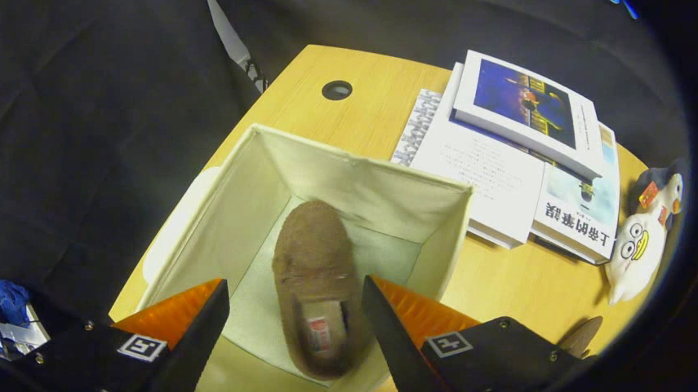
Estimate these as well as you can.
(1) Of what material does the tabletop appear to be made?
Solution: Light-coloured wood or wood laminate
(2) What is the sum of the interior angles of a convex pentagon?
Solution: The interior angles of a convex pentagon sum to 540 degrees.
(3) depth of the spot at (422, 359)
Measure in centimetres. No need to be exact.
Solution: about 7 cm
(4) So which is further, the shoe near (310, 241) or the spot at (266, 306)?
Solution: the spot at (266, 306)
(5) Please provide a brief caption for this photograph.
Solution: Gripper above a slipper in an open box
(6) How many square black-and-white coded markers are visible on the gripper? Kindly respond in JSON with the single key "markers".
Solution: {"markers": 2}
(7) Is it the open storage box near (225, 217) or the square coded marker near (141, 346) that's farther from the camera?
Solution: the open storage box
(8) What's the as-the-crow-flies distance from the open storage box near (225, 217) to the spot at (266, 306)? Measure in centimetres. No need to be exact.
Solution: about 16 cm
